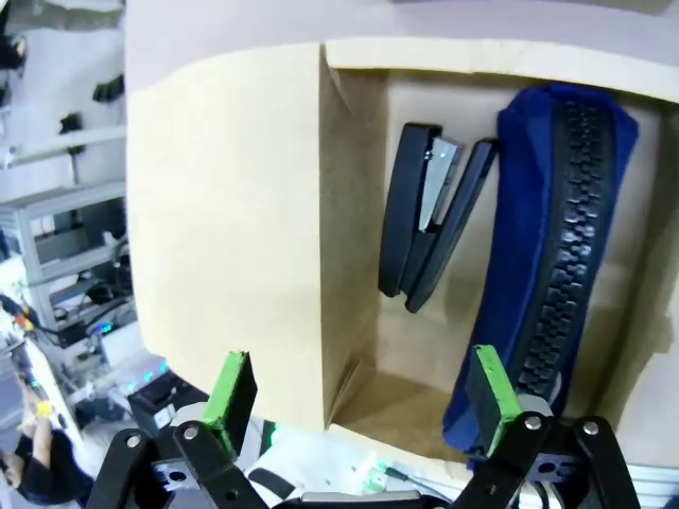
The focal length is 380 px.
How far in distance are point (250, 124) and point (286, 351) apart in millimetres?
139

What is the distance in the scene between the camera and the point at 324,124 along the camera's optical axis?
186 millimetres

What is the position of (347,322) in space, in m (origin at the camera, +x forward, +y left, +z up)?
(0.252, -0.005, -0.040)

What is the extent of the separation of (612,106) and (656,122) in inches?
3.07

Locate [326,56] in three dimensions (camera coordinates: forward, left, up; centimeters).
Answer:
(16.8, 0.6, 9.8)

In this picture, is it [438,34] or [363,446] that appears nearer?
[438,34]

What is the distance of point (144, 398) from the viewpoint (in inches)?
65.89

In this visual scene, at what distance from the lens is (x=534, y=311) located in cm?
14.6

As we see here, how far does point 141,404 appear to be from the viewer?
161.6 cm

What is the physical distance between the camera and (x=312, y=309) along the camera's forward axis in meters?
0.220

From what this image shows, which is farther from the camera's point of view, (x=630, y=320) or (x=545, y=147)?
(x=630, y=320)

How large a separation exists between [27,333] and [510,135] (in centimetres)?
203.2

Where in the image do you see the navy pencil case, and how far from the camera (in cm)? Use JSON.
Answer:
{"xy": [557, 255], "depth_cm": 13.7}

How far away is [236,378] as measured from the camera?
0.123 metres

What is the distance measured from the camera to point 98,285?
77.52 inches

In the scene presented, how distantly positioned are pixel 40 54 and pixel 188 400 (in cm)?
316.3

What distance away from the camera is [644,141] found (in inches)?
6.77

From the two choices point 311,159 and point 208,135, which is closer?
point 311,159
